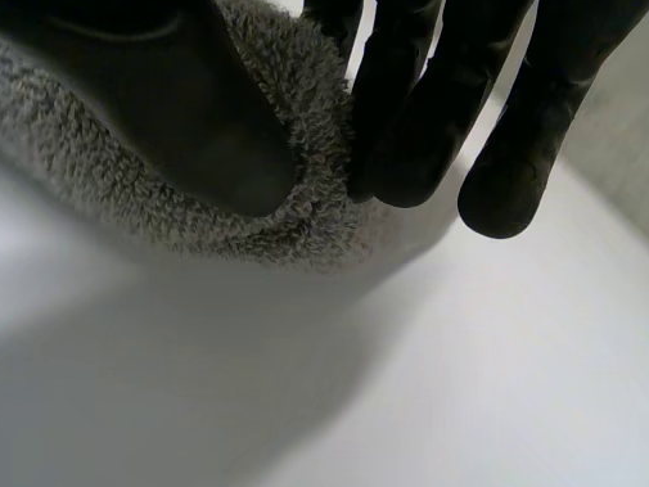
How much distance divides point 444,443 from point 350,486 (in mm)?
45

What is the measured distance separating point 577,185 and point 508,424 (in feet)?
1.458

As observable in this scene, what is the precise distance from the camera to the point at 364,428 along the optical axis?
161 mm

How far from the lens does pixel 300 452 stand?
0.471 feet

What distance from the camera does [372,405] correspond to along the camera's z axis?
0.169 meters

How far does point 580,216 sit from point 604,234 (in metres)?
0.034

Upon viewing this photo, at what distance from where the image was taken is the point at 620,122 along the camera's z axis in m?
0.549

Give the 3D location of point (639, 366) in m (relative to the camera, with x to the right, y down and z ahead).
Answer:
(0.189, 0.074, 0.298)

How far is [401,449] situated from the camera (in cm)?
16.4

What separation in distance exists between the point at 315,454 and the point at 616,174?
555 millimetres

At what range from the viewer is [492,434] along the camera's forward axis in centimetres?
18.9

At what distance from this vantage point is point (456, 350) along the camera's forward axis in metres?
0.207

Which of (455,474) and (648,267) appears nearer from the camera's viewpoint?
(455,474)

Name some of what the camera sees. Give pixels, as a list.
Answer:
- towel (73,140)

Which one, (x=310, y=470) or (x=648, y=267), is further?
(x=648, y=267)

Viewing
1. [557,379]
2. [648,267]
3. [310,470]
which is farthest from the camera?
[648,267]

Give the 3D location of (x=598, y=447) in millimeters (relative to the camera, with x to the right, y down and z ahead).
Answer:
(121, 90, 219)

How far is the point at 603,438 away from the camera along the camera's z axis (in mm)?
226
